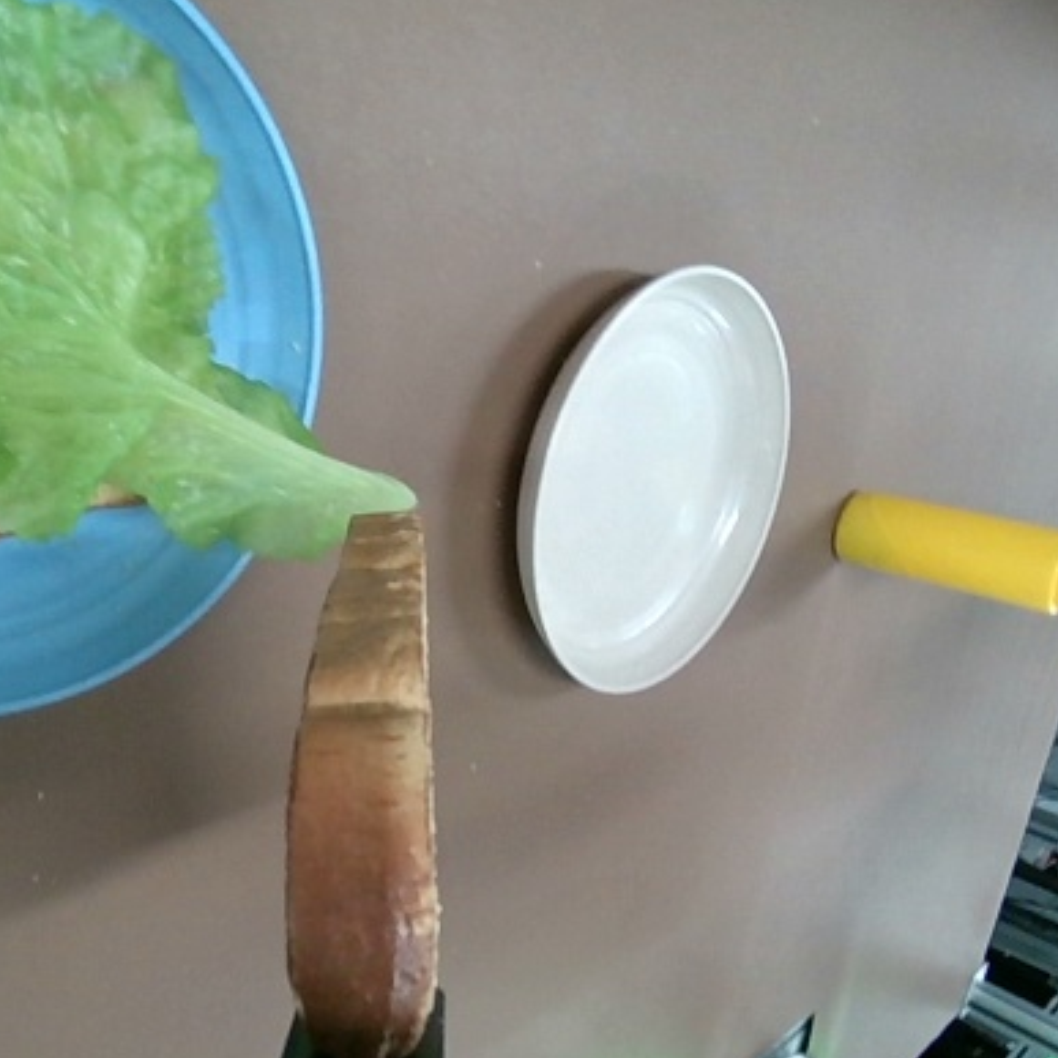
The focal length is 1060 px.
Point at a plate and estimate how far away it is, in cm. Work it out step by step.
Position in the image: (654, 471)
Opposite edges: (584, 683), (721, 270)
Size in the image = √((721 − 584)² + (683 − 270)²) = 435 px
Physical size ≈ 19.8 cm
Distance from the camera = focal length × physical size / size in the image = 1060 × 19.8 / 435 = 48.2 cm
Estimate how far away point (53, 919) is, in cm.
35.9
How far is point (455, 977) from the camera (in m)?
0.543
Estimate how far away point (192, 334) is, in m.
0.295
